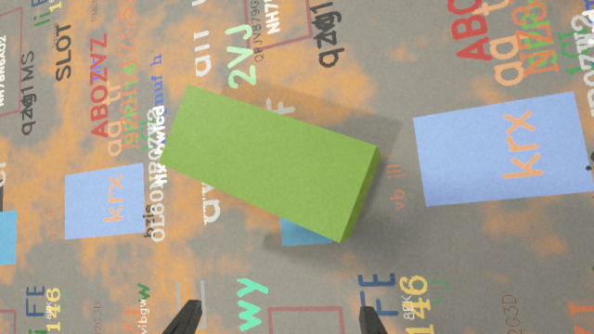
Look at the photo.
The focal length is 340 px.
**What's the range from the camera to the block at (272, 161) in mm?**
147 millimeters.

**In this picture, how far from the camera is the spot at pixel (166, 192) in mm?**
195 millimeters.

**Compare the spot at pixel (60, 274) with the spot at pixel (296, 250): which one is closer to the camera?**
The spot at pixel (296, 250).

